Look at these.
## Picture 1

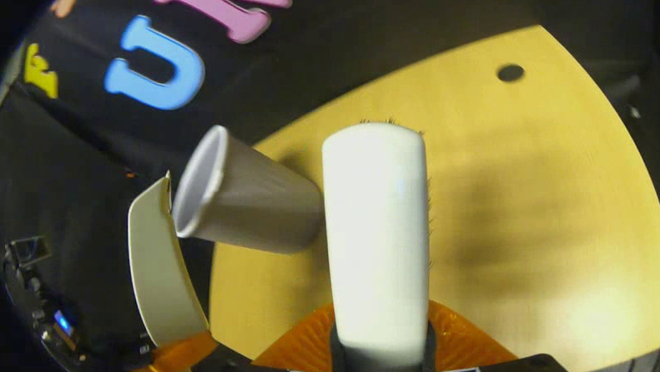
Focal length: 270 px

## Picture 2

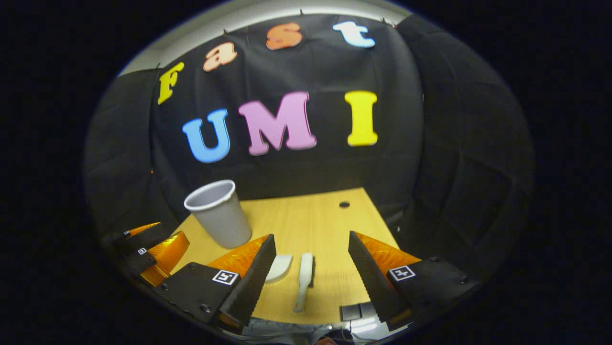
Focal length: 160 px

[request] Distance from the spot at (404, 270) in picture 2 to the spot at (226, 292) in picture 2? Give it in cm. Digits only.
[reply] 9.6
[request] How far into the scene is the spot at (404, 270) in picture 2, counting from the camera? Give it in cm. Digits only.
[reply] 6.4
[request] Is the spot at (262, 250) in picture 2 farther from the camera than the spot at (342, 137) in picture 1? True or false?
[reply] true
